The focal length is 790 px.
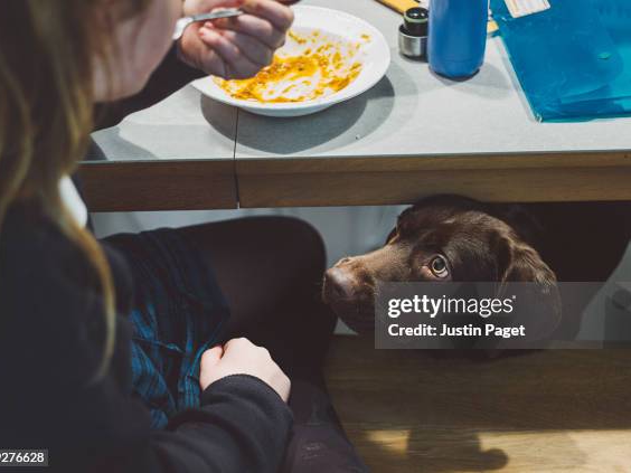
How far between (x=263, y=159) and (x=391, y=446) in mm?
506

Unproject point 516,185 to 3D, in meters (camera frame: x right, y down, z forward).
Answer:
(0.32, -0.08, 1.26)

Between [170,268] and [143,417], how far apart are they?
0.49 metres

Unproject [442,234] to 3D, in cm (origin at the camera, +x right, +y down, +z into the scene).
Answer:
(22, 0, 136)

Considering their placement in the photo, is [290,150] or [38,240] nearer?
[38,240]

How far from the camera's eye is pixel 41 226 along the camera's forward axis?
0.67 metres

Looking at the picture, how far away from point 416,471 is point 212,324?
397mm

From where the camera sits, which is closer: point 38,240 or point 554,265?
point 38,240

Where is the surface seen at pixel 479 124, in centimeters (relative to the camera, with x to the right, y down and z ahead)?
(26, -18, 125)

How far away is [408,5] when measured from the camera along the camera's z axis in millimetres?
1460

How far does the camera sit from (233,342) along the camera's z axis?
1175 mm

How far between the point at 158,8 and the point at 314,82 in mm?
597

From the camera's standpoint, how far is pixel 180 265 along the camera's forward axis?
1.27 metres

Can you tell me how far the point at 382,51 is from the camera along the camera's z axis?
4.31 ft

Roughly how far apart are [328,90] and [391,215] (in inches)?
31.2

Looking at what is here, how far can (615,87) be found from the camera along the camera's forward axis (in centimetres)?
127

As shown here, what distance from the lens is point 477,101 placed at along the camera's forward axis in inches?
50.9

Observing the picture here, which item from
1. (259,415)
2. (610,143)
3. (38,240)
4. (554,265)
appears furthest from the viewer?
(554,265)

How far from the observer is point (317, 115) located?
1.30 meters

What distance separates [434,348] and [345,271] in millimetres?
233

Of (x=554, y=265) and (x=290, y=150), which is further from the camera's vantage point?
(x=554, y=265)

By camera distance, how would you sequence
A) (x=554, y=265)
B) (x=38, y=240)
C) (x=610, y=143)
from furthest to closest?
(x=554, y=265), (x=610, y=143), (x=38, y=240)

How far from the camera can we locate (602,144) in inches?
47.3
